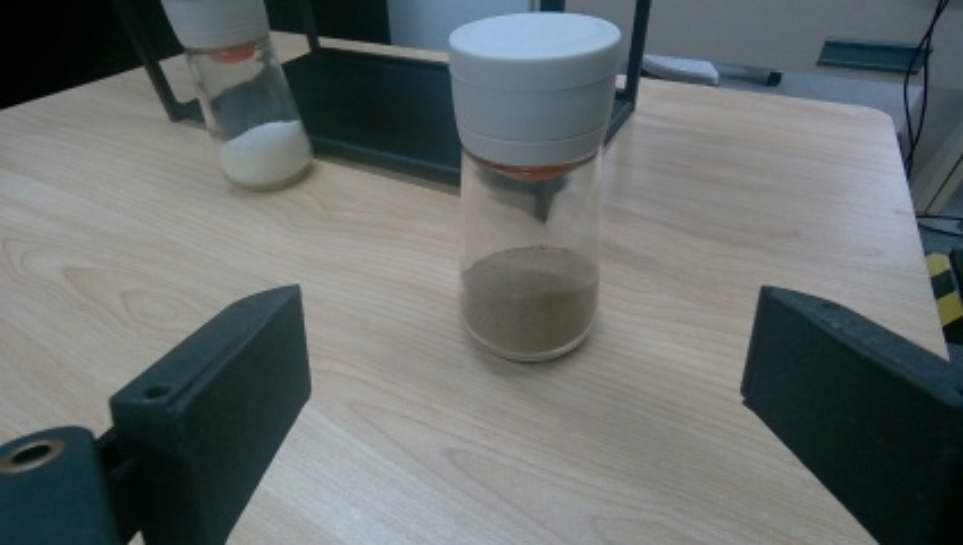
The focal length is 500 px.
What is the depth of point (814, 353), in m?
0.077
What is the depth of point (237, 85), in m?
0.332
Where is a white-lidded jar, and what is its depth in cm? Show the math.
Location: (253, 119)
Opposite edges: (200, 102), (283, 72)
Span in the image = √((283 − 200)² + (102 − 72)²) = 88 px
True span ≈ 6.0 cm
Depth = focal length × true span ÷ span in the image = 500 × 6.0 ÷ 88 = 34.1 cm
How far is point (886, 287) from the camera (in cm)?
28.2
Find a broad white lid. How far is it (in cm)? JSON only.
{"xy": [532, 66], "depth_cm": 15.2}
